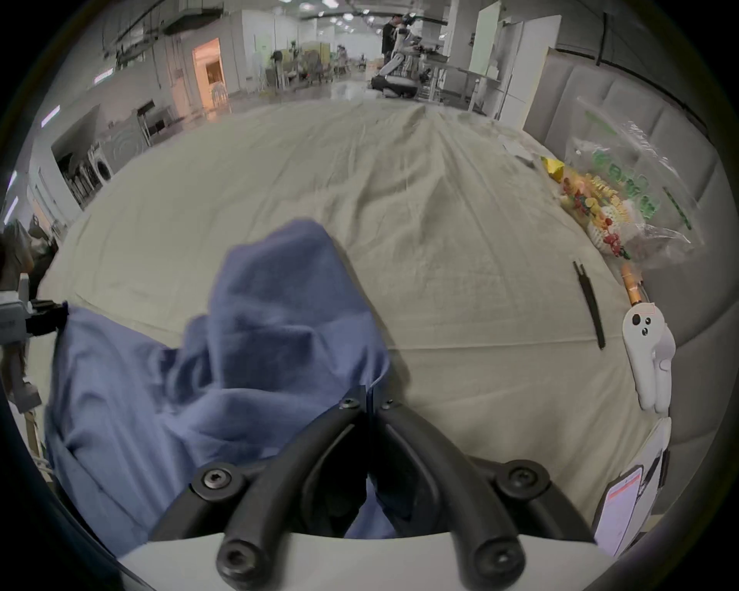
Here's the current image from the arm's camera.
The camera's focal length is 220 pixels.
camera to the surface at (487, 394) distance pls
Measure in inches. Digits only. 4.8
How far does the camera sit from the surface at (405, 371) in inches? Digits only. 5.2
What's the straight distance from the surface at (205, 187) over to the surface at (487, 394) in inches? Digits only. 16.0
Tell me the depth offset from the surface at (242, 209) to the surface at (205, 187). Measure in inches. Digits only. 1.2
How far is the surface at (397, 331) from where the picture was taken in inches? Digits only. 5.7
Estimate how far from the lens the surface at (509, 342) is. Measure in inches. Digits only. 5.5
